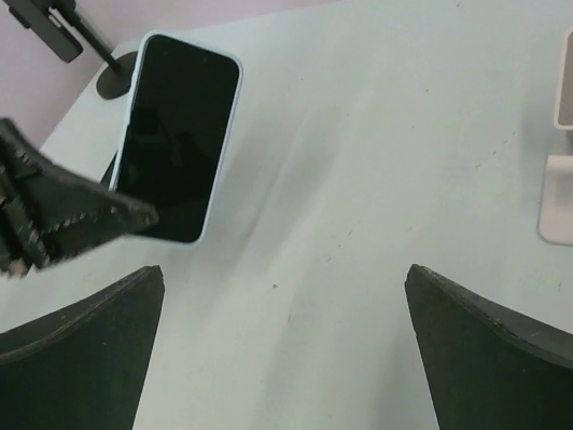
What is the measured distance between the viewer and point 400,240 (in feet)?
1.206

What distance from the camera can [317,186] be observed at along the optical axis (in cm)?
44.1

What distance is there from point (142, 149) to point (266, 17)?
0.464 metres

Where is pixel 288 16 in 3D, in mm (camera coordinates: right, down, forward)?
(2, -306, 658)

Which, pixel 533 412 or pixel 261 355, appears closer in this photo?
pixel 533 412

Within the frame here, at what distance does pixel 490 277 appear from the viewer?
0.318 metres

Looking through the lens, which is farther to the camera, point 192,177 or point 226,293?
point 226,293

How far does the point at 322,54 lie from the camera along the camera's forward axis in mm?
567

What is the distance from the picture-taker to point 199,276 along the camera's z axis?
1.435 feet

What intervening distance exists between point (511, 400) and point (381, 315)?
263 millimetres

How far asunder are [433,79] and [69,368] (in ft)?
1.515

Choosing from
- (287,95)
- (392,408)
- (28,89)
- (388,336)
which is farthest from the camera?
(28,89)

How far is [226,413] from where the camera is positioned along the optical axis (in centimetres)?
34.3

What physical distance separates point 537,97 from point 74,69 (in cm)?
82.6

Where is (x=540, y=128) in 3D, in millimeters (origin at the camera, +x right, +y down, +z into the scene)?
(225, -77, 373)

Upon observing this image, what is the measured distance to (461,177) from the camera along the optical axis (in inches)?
14.88

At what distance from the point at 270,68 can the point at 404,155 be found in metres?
0.270

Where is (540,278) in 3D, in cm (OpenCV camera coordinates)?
(18.5, 4.6, 30.4)

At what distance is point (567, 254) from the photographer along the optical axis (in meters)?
0.305

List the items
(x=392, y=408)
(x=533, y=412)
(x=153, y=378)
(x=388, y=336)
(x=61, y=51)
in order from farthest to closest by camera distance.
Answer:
1. (x=61, y=51)
2. (x=153, y=378)
3. (x=388, y=336)
4. (x=392, y=408)
5. (x=533, y=412)

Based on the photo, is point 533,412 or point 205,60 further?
point 205,60

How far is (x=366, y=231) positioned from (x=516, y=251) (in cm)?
12.3

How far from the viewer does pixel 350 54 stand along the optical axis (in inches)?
21.37
